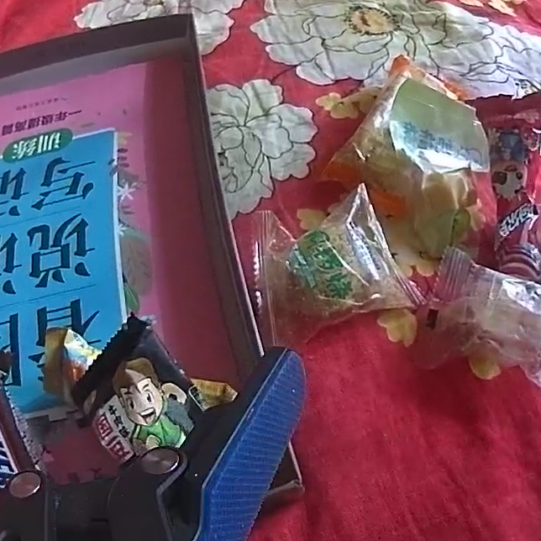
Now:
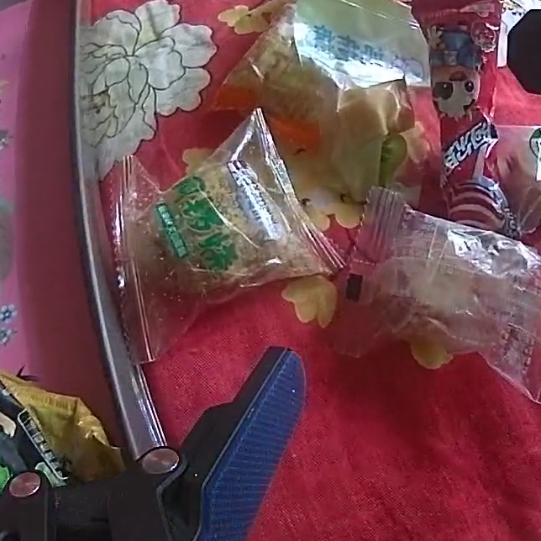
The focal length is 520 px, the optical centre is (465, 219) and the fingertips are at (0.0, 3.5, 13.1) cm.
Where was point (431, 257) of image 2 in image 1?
[491, 298]
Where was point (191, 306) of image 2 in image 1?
[314, 324]
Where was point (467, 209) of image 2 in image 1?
[514, 266]
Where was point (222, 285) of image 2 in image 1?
[338, 310]
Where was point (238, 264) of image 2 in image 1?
[350, 295]
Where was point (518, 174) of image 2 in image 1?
out of view
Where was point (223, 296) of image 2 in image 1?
[335, 319]
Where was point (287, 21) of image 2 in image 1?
[380, 115]
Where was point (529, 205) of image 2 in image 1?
out of view
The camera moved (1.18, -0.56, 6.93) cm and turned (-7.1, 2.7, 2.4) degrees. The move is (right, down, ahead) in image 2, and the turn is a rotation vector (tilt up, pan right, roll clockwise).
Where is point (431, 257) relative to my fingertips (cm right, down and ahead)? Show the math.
Same point in image 1: (491, 298)
Lens distortion: small
Corrected for the turn = (491, 298) rotated by (7.1, -2.7, -2.4) degrees = (468, 232)
Parallax in x = 468 - 431 = 37 px
Pixels from centre = 468 - 465 = 3 px
Depth = (focal length * move right - pixels from centre * move ahead) / parallax = (520 * 1.18 - 3 * 6.93) / 37 = (613.6 - 20.79) / 37 = 592.81 / 37 = 16.0 cm
Right of the camera = (x - centre x) * depth / focal length = (431 - 465) * 16.0 / 520 = -1.0 cm
Down from the camera = (y - centre y) * depth / focal length = (257 - 219) * 16.0 / 520 = 1.2 cm
Offset = (right, down, depth) - fingertips = (-1.0, 1.2, 16.0) - (0.0, 3.5, 13.1) = (-1.0, -2.3, 2.9) cm
Between the fingers? no
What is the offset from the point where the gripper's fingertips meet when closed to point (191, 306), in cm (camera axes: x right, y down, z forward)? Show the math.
Same point in image 1: (314, 324)
Lens distortion: too large to triangulate
Estimated depth: about 14.4 cm
Right of the camera: about -8.5 cm
Down from the camera: about 2.7 cm
Offset = (right, down, depth) - fingertips = (-8.5, 2.7, 14.4) - (0.0, 3.5, 13.1) = (-8.5, -0.8, 1.3) cm
Between the fingers? no
